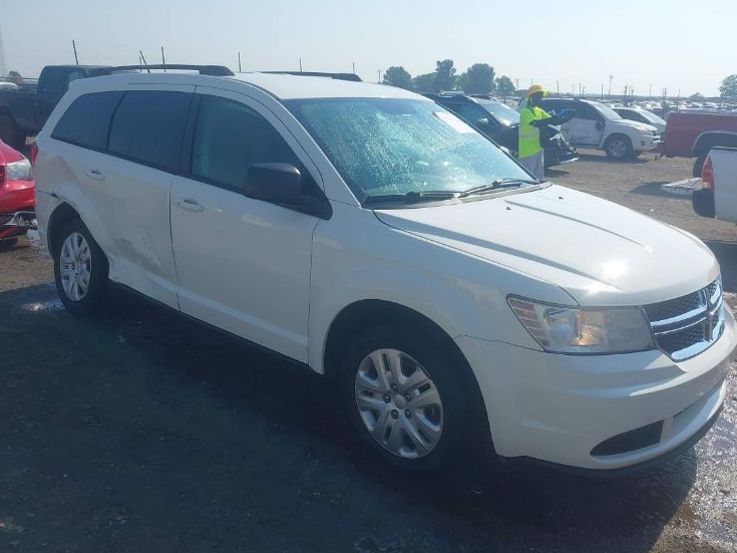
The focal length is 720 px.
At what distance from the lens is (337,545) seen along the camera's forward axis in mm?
3149

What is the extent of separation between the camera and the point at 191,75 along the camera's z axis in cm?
481

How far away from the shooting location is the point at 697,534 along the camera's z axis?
334cm

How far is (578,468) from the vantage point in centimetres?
312

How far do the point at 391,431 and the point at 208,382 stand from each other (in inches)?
63.2

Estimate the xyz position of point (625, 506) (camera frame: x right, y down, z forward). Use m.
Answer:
(1.26, 1.12, 3.54)

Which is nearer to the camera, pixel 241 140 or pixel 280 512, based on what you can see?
pixel 280 512

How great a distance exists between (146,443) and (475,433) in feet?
5.98

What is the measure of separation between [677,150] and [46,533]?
57.2 feet

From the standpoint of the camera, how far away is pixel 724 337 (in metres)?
3.64

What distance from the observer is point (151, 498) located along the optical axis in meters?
3.43

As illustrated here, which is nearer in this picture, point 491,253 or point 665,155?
point 491,253

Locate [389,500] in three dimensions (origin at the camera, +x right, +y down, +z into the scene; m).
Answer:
(0.10, 1.08, 3.50)

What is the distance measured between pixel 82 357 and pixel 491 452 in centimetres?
306

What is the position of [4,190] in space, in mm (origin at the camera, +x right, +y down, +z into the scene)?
(-3928, -930, 7781)

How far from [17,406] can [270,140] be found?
220cm

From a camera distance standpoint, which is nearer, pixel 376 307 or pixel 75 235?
pixel 376 307

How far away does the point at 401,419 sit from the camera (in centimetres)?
356

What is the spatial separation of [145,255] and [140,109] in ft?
3.42

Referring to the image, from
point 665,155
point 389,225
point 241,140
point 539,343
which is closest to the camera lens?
point 539,343

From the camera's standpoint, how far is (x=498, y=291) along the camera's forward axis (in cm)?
311

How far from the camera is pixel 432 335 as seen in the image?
334 cm

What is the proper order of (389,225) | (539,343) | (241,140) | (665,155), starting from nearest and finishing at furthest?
(539,343) < (389,225) < (241,140) < (665,155)
